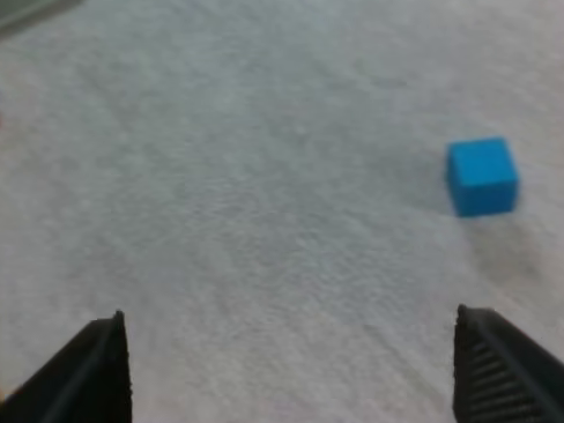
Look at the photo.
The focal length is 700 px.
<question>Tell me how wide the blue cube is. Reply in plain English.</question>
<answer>I'd put it at 5 centimeters.</answer>
